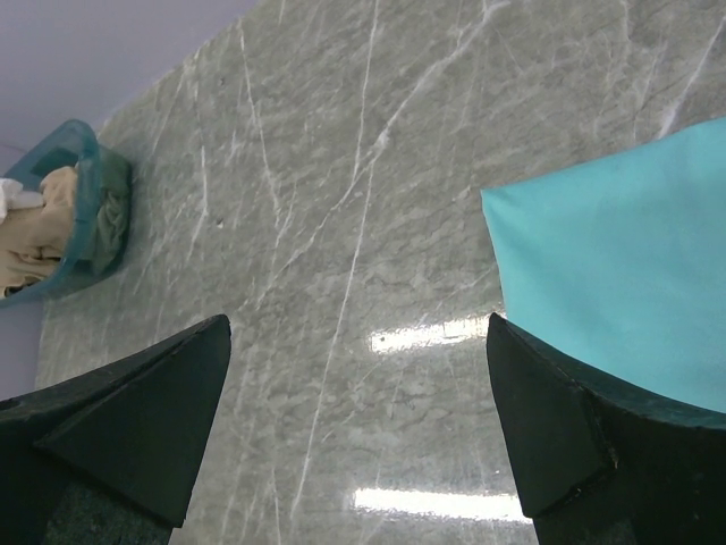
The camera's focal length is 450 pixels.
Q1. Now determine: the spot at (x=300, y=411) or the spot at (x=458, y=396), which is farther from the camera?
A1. spot at (x=300, y=411)

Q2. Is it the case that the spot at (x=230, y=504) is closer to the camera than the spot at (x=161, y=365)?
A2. No.

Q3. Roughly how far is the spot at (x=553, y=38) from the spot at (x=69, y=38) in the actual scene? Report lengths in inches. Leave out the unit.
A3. 25.4

